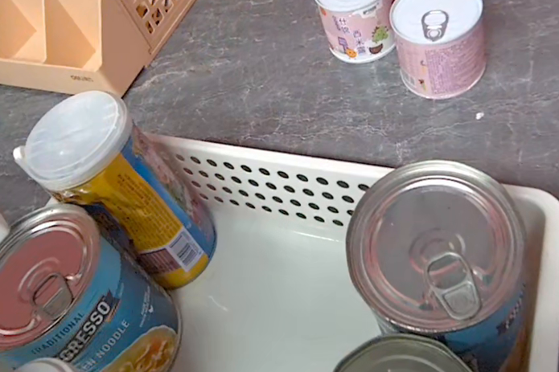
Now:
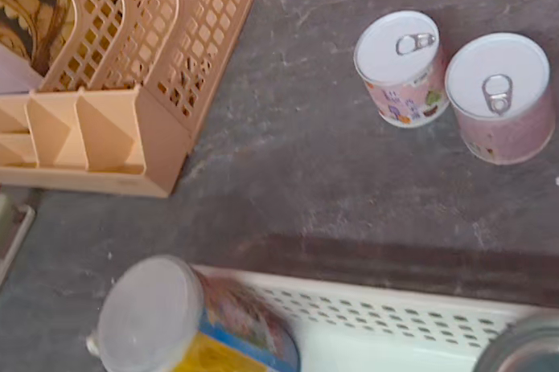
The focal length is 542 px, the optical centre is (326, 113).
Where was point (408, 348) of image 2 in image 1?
[319, 236]
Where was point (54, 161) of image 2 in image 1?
[12, 56]
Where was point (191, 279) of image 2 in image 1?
[123, 110]
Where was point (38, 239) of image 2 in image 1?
out of view
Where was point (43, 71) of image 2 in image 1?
out of view
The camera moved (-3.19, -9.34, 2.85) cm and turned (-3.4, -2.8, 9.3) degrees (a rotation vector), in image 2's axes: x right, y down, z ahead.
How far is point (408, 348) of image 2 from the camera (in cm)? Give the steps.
In image 1: (319, 236)
Lens distortion: small, but non-square pixels can throw off triangulation
Estimated depth ≈ 38.2 cm
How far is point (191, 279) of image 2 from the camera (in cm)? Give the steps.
In image 1: (123, 110)
Lens distortion: small, but non-square pixels can throw off triangulation
Estimated depth ≈ 31.3 cm
